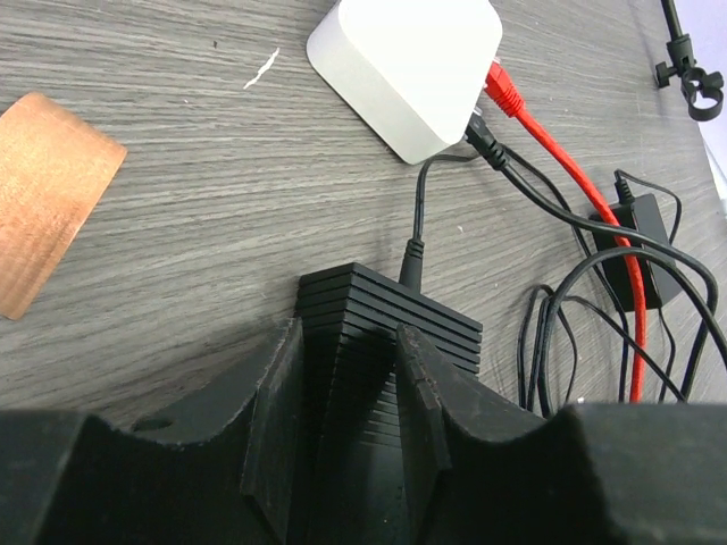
Q: how far the switch seen at [387, 312] from the spot at pixel [535, 57]
A: around 26.6 cm
Q: What's the depth of the switch seen at [387, 312] in this frame?
A: around 15.0 cm
Q: quick q: the spot at pixel [404, 441] under 5 cm from the cam? Yes or no?
A: no
Q: ok so the spot at pixel [501, 215] and the spot at pixel [535, 57], which one is further away from the camera in this shot
A: the spot at pixel [535, 57]
